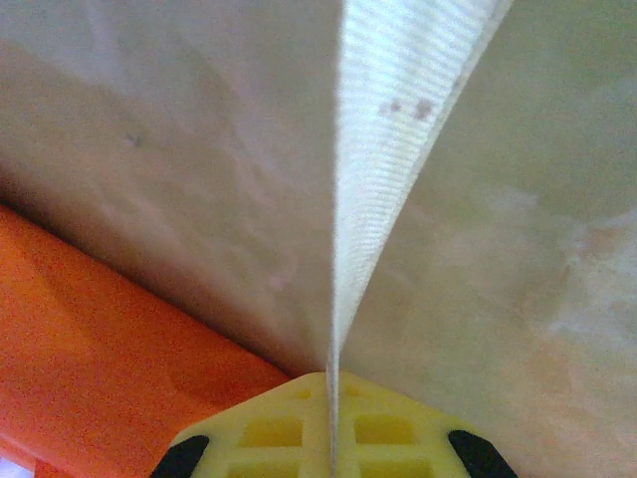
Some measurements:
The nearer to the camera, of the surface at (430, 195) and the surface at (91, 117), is the surface at (430, 195).
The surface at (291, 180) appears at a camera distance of 7.6 centimeters.
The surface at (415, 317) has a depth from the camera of 8.9 centimeters.
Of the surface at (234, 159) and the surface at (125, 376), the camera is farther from the surface at (125, 376).
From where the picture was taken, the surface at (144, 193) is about 10.6 centimeters away.
